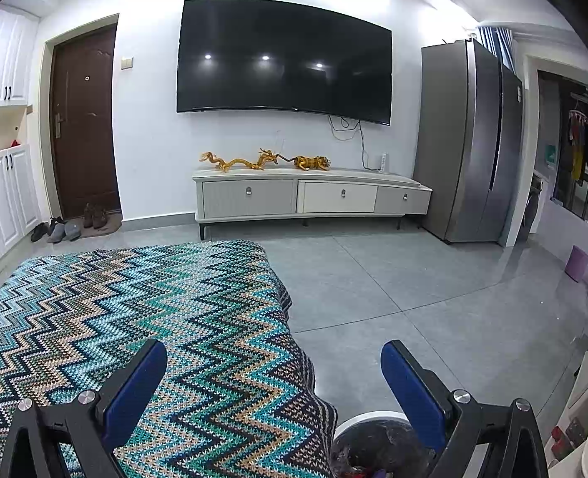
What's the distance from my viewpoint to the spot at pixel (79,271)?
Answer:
The spot at pixel (79,271) sits about 0.352 m away.
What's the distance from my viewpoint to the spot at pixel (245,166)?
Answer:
The spot at pixel (245,166) sits about 1.636 m away.
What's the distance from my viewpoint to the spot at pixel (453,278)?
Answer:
The spot at pixel (453,278) sits about 1.373 m away.
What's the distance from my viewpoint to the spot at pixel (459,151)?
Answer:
The spot at pixel (459,151) sits about 1.598 m away.
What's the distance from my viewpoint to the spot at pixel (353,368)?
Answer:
The spot at pixel (353,368) sits about 0.776 m away.
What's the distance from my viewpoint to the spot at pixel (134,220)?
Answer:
The spot at pixel (134,220) sits about 1.627 m away.
